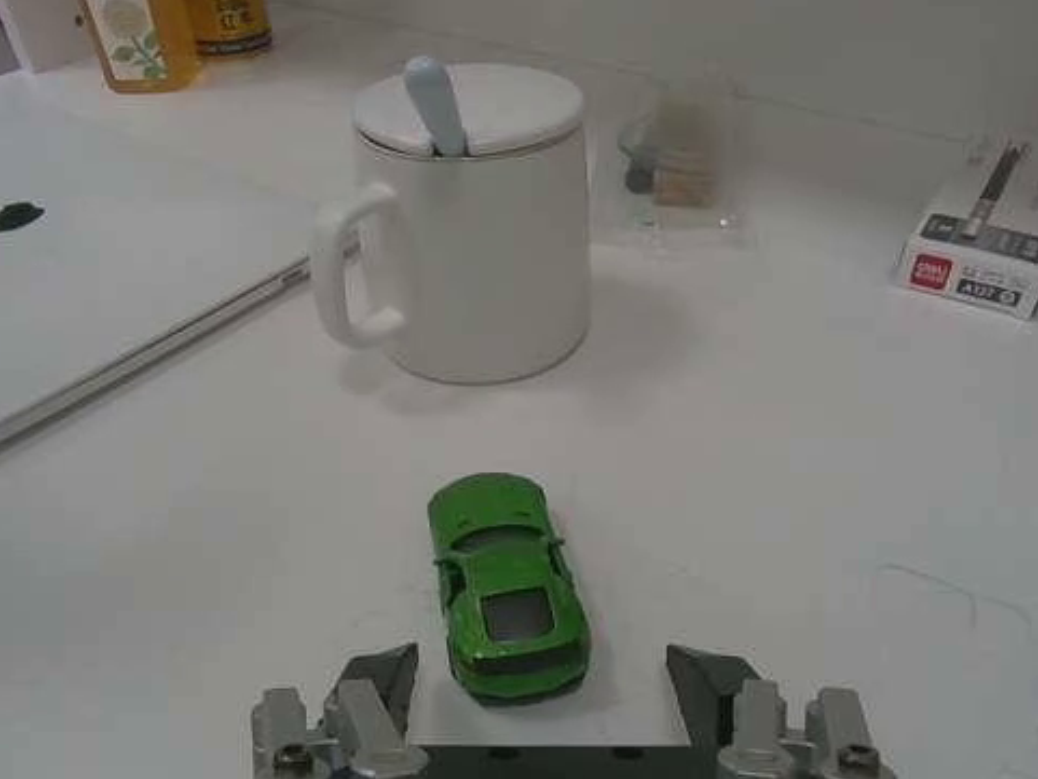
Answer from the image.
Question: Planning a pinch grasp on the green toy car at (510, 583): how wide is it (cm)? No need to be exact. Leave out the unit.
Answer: 4

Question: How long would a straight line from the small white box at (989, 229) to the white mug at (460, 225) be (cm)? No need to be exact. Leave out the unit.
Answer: 25

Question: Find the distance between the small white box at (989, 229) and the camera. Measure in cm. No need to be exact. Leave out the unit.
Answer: 37

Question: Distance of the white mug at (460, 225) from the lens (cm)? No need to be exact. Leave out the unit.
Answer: 29

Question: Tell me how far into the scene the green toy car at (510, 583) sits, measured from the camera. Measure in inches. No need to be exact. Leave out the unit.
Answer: 9

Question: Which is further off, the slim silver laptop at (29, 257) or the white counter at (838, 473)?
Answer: slim silver laptop

